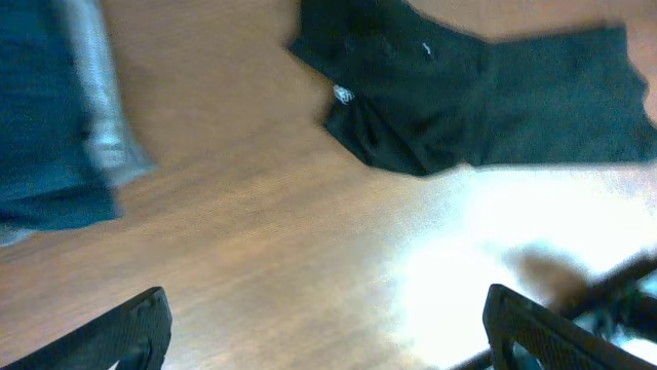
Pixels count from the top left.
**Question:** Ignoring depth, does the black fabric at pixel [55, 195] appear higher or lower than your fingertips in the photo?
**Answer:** Higher.

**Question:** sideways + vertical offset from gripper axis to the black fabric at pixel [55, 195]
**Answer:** Left by 0.21 metres; down by 0.05 metres.

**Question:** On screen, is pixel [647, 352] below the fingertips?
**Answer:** Yes.

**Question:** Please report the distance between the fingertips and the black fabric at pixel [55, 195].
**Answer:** About 0.27 metres.

